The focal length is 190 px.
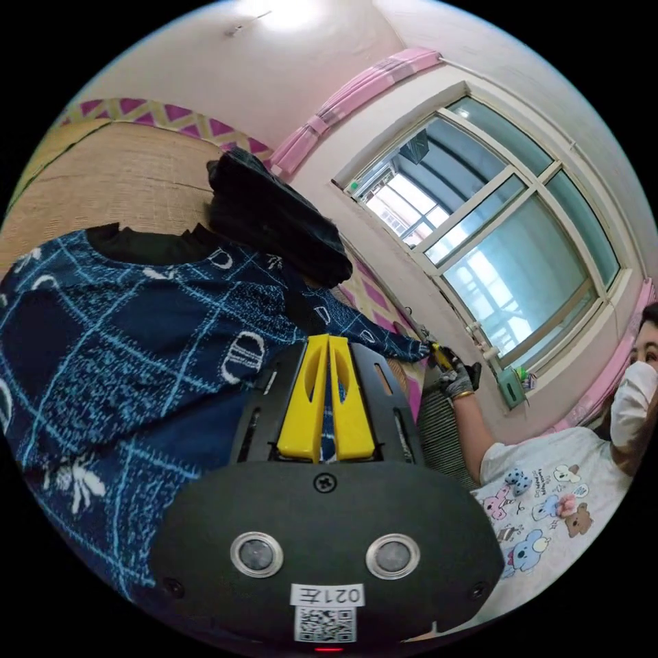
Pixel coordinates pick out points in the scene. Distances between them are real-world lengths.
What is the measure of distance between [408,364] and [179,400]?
698mm

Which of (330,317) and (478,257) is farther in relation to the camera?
(478,257)

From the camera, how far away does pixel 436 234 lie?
1.171 m

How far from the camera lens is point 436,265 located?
123.6 cm

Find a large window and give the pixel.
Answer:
[500, 226]

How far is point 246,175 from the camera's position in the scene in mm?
278

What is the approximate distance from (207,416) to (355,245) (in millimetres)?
1291

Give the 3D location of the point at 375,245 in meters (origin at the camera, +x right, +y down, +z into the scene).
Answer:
(0.298, -0.594, 1.179)

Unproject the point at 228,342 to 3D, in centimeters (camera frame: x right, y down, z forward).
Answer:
(-13.8, 1.0, 24.0)

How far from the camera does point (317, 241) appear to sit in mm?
444

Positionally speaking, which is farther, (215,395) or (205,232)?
(205,232)

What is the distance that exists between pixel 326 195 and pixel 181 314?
1.547 metres

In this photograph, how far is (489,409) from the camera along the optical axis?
106.6 centimetres

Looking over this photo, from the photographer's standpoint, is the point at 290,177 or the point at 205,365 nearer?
the point at 205,365

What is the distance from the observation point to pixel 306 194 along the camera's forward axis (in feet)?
4.520

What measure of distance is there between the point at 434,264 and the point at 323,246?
3.615 ft

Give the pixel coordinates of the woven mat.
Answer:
(103,185)

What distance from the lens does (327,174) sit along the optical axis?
129.5cm

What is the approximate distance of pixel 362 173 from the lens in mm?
1321

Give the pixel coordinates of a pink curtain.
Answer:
(349, 99)
